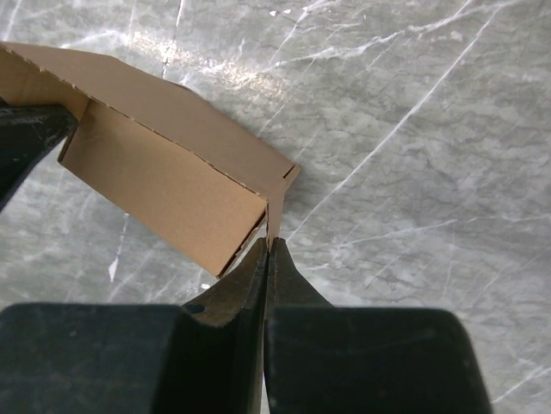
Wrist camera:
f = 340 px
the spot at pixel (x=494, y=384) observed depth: 0.286 meters
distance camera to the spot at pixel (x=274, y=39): 0.251 meters
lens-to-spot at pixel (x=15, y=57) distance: 0.129 meters
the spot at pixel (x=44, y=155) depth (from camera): 0.158 meters
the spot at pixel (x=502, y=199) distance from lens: 0.255 meters
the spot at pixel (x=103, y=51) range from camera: 0.267 meters
